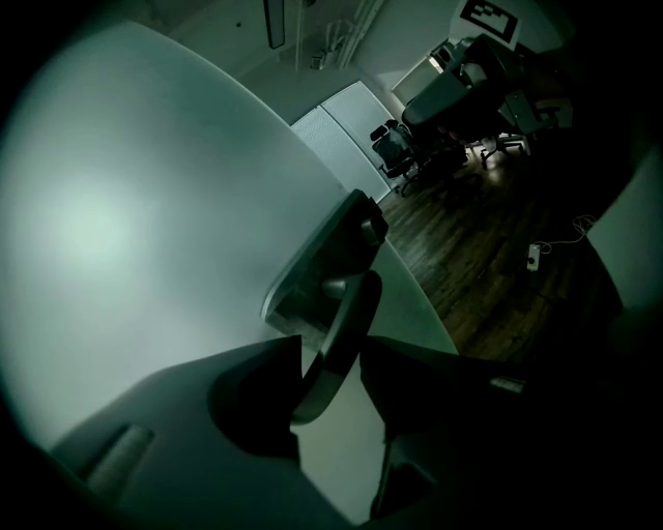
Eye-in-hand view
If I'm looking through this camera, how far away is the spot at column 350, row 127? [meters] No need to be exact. 2.4
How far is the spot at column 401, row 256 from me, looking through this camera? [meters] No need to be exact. 1.5
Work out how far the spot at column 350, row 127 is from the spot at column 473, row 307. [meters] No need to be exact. 3.3
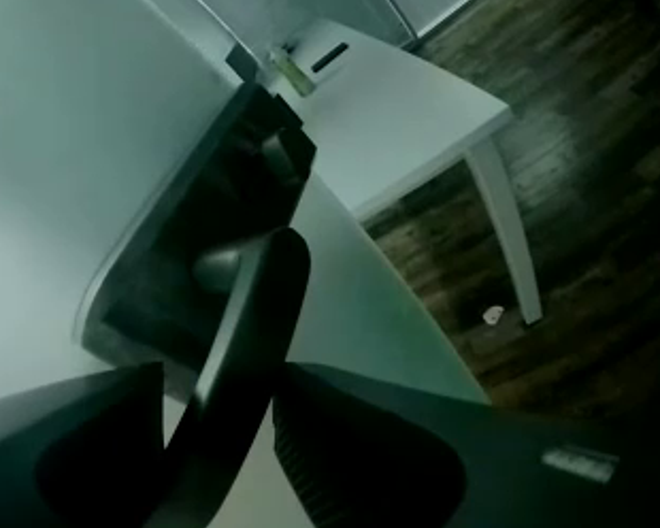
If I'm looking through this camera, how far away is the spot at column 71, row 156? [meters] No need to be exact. 0.1
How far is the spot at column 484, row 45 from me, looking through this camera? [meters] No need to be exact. 1.8
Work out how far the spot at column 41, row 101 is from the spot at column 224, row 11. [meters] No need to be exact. 2.6
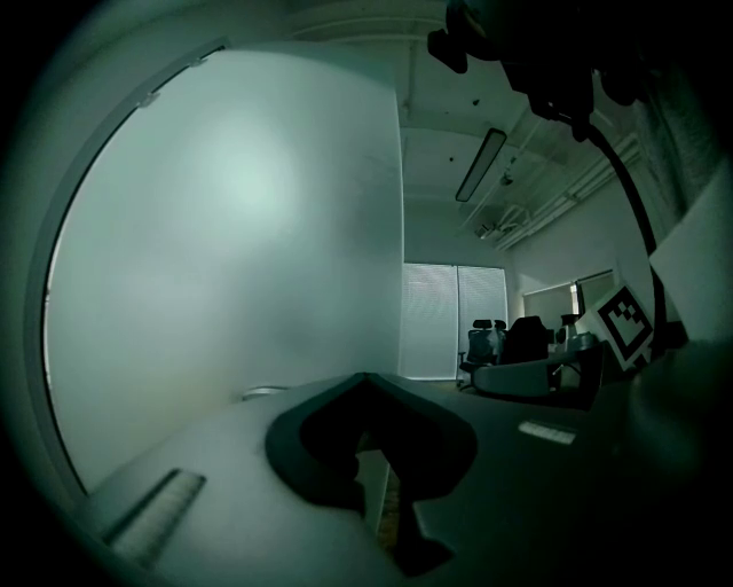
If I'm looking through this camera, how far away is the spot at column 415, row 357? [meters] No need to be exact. 2.9
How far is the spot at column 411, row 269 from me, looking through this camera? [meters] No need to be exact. 3.3
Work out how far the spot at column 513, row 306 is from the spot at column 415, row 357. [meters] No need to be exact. 2.3
